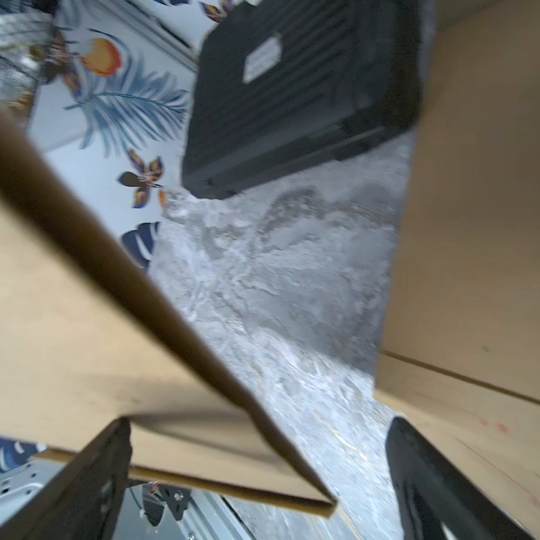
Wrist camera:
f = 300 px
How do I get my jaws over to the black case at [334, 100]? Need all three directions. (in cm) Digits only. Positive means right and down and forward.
[6.9, -9.0, 26.4]
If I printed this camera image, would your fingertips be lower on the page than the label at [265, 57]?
yes
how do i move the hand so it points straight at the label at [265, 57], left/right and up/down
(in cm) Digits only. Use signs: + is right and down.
[0.4, -13.7]
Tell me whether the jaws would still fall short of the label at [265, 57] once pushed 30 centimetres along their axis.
yes
